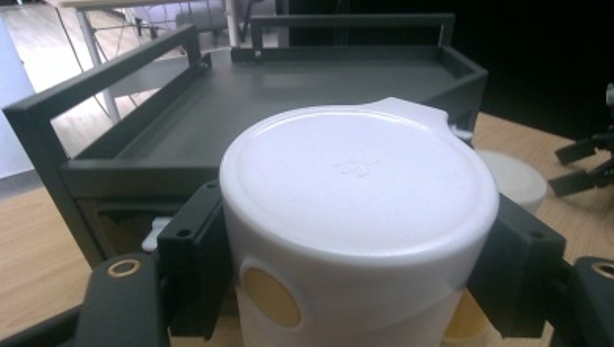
**please estimate depth for pixel (501, 57)
In cm, please. Tell me briefly.**
The distance from the camera to pixel (501, 57) is 85 cm.

**Guess how far pixel (118, 93) is from the lens. In cm, please. Tell me briefly.**
The distance from the camera to pixel (118, 93) is 183 cm.

**Compute the depth of pixel (484, 294) in camera coordinates. In cm, please. Tell me briefly.**
The distance between the lens and pixel (484, 294) is 8 cm.

**Compute the norm of the vector from pixel (484, 294) to pixel (501, 57). In cm, please. Tell me briefly.**
The real-world distance between pixel (484, 294) and pixel (501, 57) is approximately 95 cm.

**Please tell me the depth of pixel (577, 55) as seen from the camera. In cm, please. Tell me briefly.**
The z-distance from the camera to pixel (577, 55) is 69 cm.

**Camera-to-pixel (203, 306) range? In cm, please. Tell me briefly.**
The range from the camera to pixel (203, 306) is 7 cm.

**Pixel (109, 109) or pixel (18, 84), farther from camera? Tell me briefly.**
Of pixel (109, 109) and pixel (18, 84), the camera is farther from pixel (109, 109).

